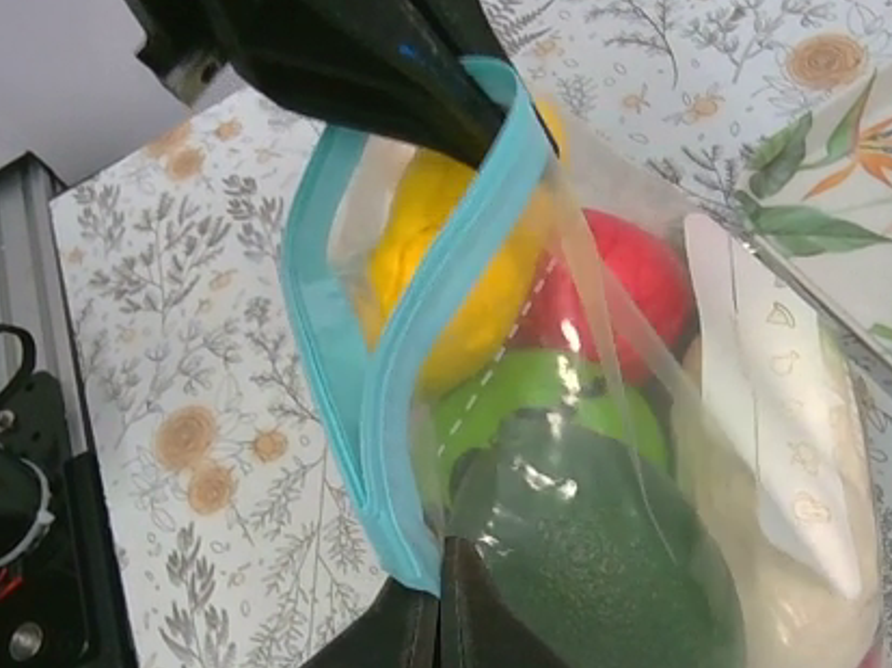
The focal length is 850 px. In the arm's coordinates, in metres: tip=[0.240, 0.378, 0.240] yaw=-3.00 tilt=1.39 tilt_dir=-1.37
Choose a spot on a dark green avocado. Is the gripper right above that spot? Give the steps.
Dark green avocado: at (610, 569)
Where the gripper would land: (442, 557)
Gap right in the picture ≈ 0.025 m
Gap up in the picture ≈ 0.008 m
Picture right, in the arm's axes = (cos(yaw), sin(yaw)) = (cos(-3.00), sin(-3.00)) = (-0.990, -0.141)
Picture up, in the arm's axes = (-sin(yaw), cos(yaw)) = (0.141, -0.990)
Move = gap right × picture right + gap up × picture up = 0.025 × (-0.990, -0.141) + 0.008 × (0.141, -0.990) = (-0.024, -0.011) m
Goal = tip + move = (0.240, 0.378) + (-0.024, -0.011) = (0.216, 0.367) m
Distance to move = √((-0.024)² + (-0.011)²) = 0.026 m
Lined up (within 0.02 m)? 0.026 ≥ 0.02, so no
